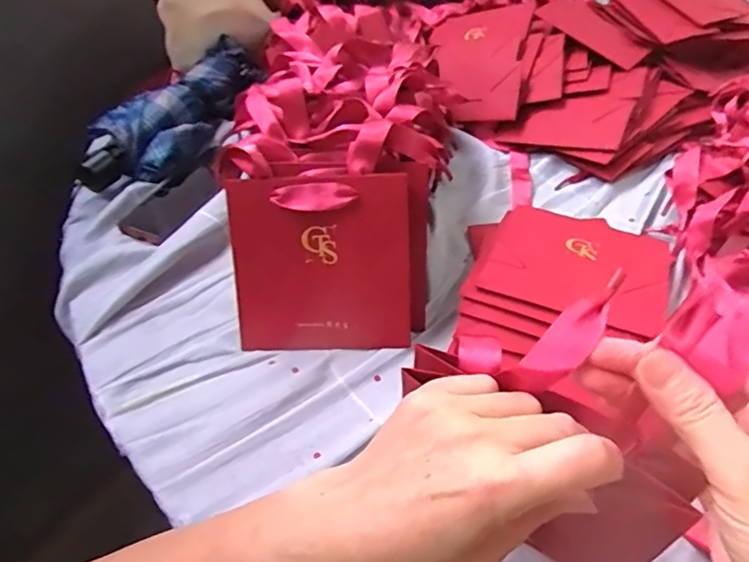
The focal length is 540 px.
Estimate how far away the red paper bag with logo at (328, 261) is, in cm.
43.0
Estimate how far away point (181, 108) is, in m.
0.62
